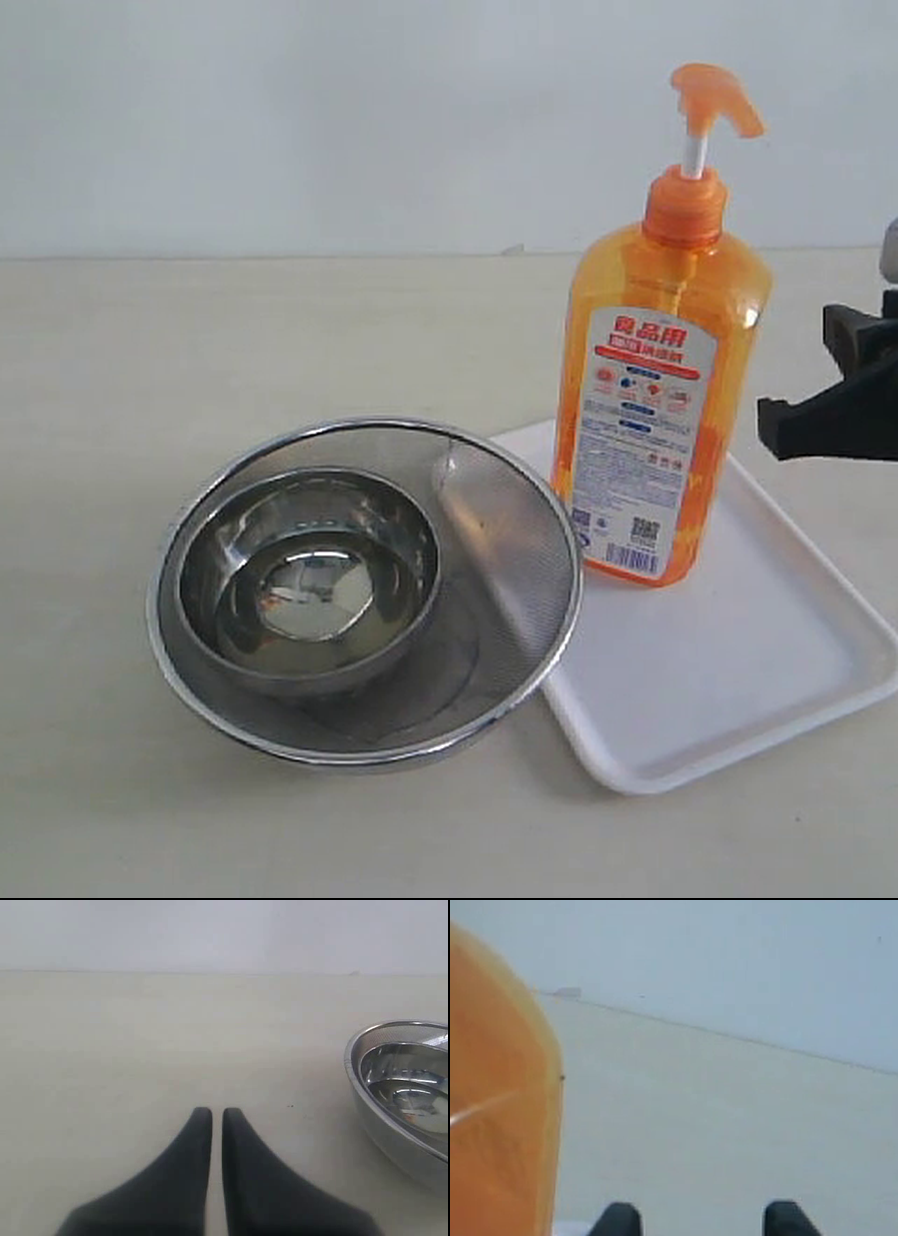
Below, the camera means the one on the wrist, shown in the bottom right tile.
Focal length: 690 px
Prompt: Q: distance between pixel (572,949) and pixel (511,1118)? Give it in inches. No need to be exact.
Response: ~6in

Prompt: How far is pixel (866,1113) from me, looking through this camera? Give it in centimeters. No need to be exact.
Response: Approximately 46cm.

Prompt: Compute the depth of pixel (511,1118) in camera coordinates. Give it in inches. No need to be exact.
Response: Somewhere near 16in.

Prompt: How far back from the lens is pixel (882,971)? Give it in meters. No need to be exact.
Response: Estimated at 0.47m.

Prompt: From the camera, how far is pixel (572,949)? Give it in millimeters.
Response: It's about 508mm away.

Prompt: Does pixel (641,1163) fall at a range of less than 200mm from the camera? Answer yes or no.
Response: no

